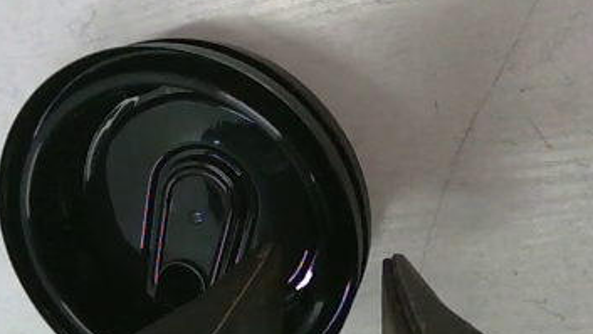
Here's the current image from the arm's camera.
**Quick check: fingertips to the black plastic lid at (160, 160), along the approach axis, how far?**
1 inch

**Please check if the fingers are aligned to the black plastic lid within 1 inch. Write 1 for yes and 0 for no.**
0

